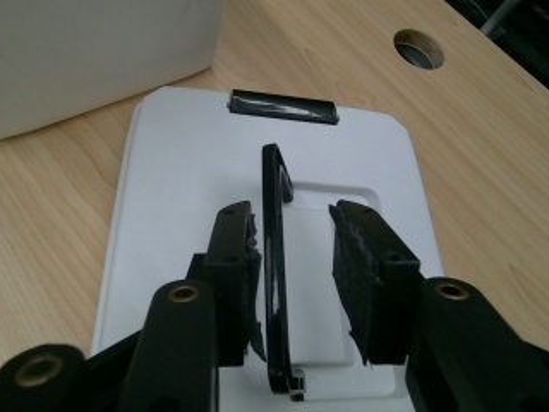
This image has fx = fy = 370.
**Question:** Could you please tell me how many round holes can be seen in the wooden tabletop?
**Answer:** There is one round hole in the tabletop.

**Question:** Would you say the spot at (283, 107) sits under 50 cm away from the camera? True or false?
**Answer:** True

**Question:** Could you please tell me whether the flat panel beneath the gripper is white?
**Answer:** Yes, it is white.

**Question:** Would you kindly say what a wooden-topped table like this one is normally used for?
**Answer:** It is normally used as a surface for working at or putting things on.

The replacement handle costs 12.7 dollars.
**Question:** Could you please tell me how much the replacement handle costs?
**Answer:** 12.7 dollars

